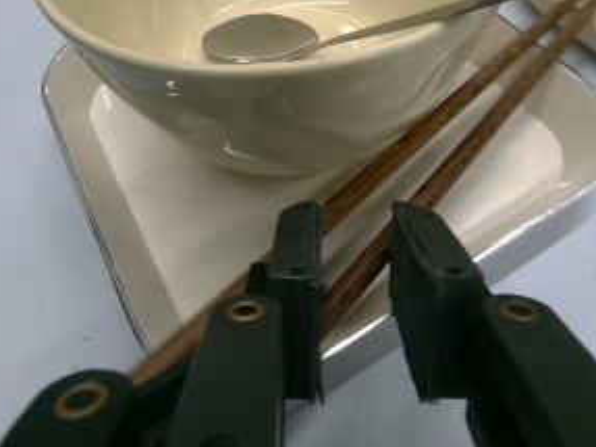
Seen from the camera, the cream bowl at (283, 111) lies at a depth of 9cm.
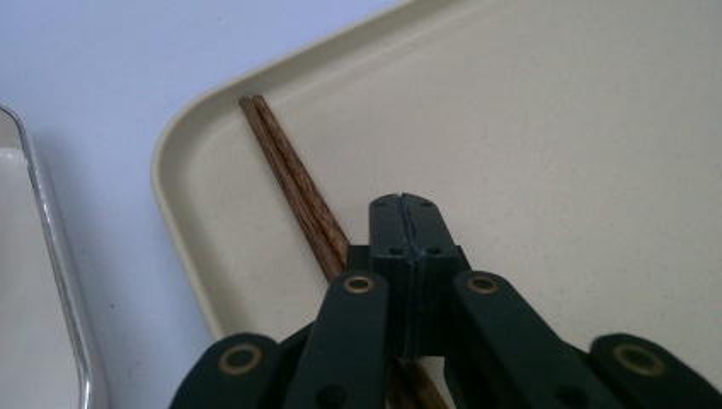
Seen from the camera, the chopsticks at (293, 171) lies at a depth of 12cm.
